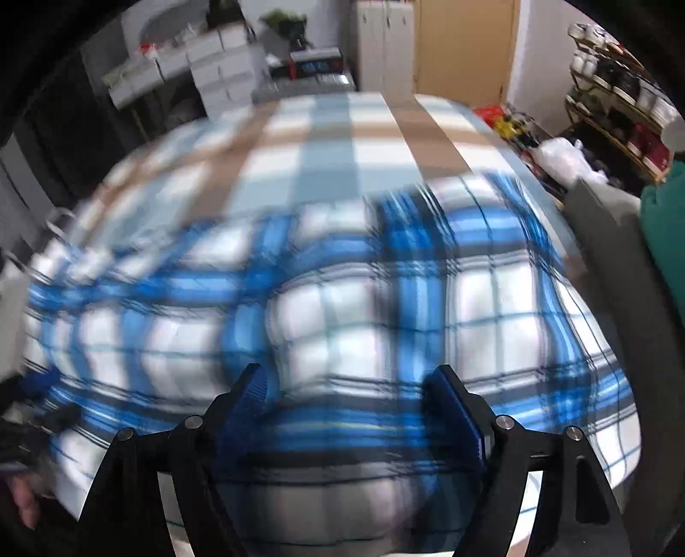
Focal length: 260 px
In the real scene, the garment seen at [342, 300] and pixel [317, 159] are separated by 21 cm, point to point.
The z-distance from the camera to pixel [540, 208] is 22 cm.
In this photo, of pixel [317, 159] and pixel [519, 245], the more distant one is pixel [317, 159].
